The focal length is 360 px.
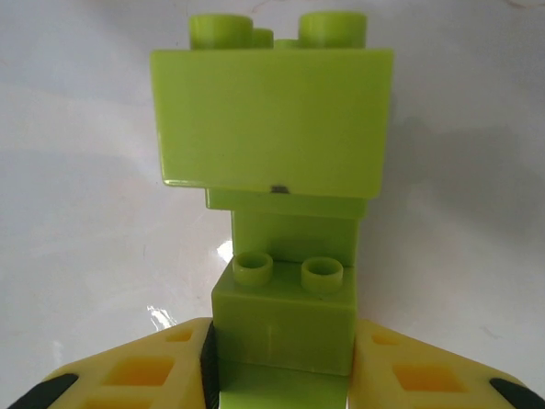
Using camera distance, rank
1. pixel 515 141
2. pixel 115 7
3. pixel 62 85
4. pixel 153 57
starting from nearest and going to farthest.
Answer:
pixel 153 57 → pixel 515 141 → pixel 115 7 → pixel 62 85

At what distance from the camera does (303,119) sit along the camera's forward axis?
6.2cm

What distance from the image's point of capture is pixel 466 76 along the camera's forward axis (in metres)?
0.12

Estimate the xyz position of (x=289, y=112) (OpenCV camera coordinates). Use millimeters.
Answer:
(3, -16, 62)

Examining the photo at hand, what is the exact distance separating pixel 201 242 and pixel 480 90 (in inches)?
5.08

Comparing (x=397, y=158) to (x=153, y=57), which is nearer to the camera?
(x=153, y=57)

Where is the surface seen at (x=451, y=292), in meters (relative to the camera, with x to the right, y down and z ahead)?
(0.064, 0.031, 0.126)

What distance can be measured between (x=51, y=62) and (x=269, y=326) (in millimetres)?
212

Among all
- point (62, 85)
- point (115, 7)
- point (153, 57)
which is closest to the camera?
point (153, 57)

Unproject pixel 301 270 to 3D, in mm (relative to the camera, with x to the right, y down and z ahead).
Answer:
(6, 14, 79)

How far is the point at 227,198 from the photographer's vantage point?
8.1 centimetres

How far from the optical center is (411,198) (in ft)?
0.42

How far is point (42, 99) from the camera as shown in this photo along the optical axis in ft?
0.71

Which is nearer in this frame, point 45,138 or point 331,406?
point 331,406

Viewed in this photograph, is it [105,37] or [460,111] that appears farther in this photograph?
[105,37]

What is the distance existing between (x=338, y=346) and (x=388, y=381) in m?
0.01

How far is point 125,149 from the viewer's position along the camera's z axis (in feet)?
0.62

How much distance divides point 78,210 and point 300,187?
187 millimetres

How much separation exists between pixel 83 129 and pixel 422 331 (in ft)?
0.65

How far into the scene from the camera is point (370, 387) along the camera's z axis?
2.63 inches

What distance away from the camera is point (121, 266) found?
200 millimetres

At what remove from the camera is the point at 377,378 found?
0.211 ft

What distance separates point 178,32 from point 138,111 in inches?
1.72
